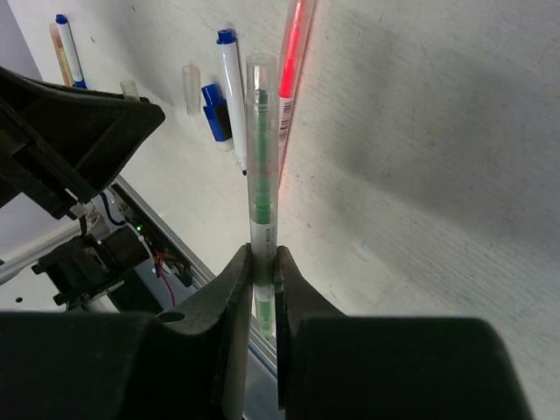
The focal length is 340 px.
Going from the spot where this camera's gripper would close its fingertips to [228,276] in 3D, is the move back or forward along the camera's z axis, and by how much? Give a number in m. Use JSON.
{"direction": "back", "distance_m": 0.041}

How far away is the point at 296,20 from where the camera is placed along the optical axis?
13.7cm

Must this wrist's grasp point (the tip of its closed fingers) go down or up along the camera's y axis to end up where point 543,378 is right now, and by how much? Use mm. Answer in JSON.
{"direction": "down", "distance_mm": 54}

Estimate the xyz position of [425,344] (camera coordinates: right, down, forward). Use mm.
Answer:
(14, 12, 33)

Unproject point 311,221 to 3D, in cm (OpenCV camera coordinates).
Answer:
(1.9, 0.4, 21.2)

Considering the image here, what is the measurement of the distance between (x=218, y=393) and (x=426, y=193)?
0.114 metres

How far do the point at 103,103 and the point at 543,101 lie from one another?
0.725 feet

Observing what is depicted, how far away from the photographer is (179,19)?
201 millimetres

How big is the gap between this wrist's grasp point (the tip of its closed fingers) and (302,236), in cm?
8.1

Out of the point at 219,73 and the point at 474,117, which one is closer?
the point at 474,117

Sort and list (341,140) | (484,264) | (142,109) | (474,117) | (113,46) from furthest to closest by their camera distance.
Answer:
1. (113,46)
2. (142,109)
3. (341,140)
4. (484,264)
5. (474,117)

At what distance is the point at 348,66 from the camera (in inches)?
5.39

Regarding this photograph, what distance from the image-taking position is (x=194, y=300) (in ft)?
0.290

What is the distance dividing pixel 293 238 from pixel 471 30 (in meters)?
0.160

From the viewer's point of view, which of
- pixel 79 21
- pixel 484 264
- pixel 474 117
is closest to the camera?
pixel 474 117

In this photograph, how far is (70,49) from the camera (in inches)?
13.76

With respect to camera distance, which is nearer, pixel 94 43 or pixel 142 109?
pixel 142 109

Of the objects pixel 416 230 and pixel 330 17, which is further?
pixel 416 230

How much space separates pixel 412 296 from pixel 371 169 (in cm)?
7.4

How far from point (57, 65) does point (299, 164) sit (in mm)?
416

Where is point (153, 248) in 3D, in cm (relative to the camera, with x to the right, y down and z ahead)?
(-19.2, 5.0, 51.8)

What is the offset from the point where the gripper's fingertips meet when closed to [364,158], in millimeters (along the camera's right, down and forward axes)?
(45, -42, 7)

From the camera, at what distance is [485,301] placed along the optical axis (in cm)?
14.9

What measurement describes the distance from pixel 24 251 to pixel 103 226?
0.217 metres

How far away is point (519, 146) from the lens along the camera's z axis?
0.355 feet

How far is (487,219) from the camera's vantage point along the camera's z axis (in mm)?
128

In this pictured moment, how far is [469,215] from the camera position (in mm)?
133
